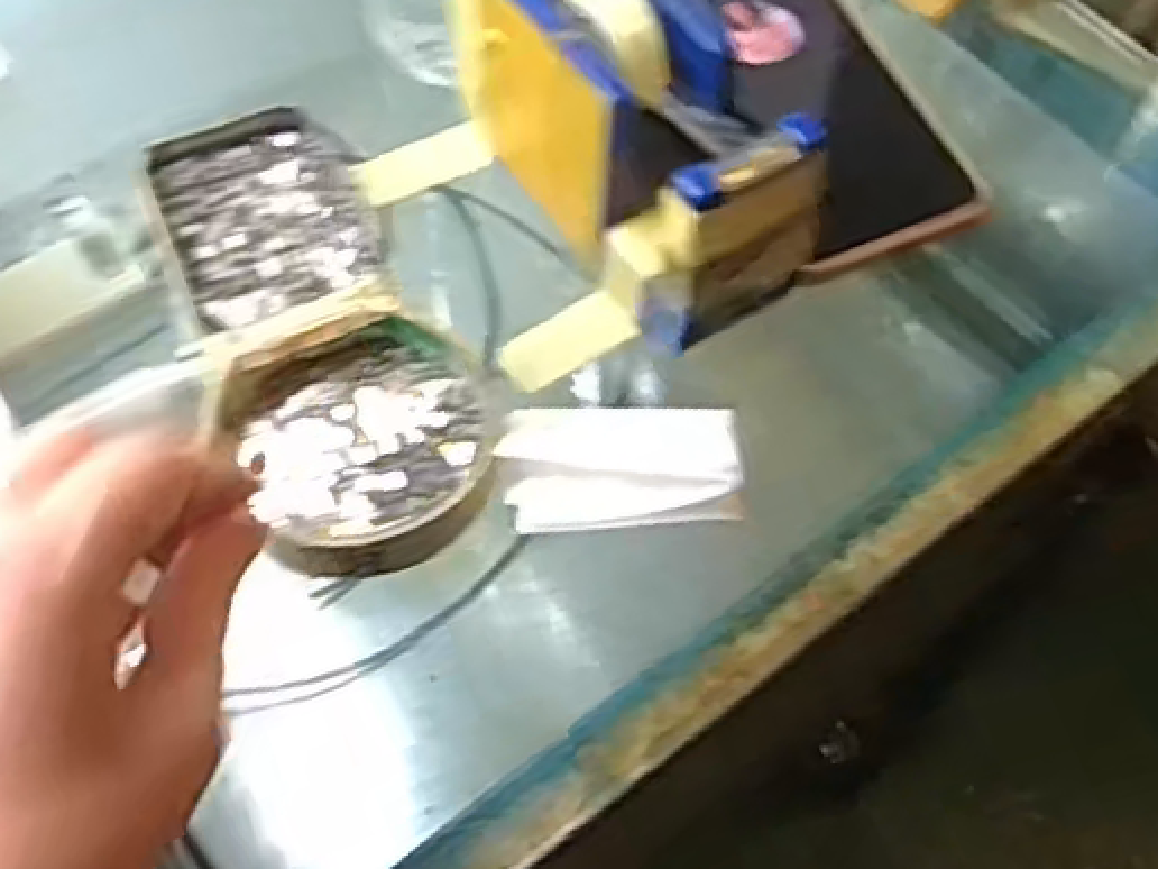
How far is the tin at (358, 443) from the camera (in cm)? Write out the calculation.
Opposite edges: (219, 432), (501, 432)
Actual span ~ 8.3 cm
Span in the image = 501 - 219 = 282 px
Focal length ~ 1260 px
Distance = focal length * actual span / span in the image = 1260 * 8.3 / 282 = 37.1 cm
